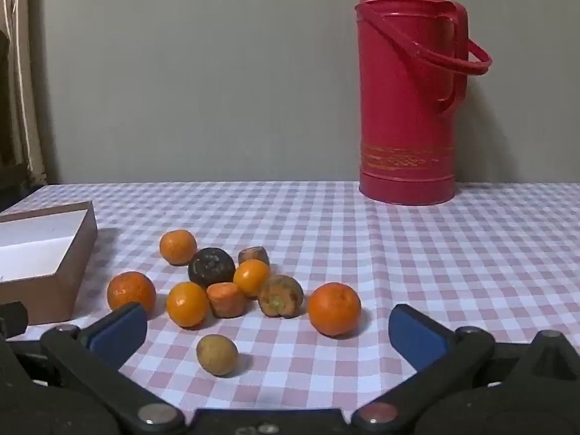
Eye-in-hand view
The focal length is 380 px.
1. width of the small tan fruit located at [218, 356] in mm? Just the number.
27
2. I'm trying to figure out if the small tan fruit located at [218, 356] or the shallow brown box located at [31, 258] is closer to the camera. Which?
small tan fruit
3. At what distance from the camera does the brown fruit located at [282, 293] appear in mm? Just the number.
281
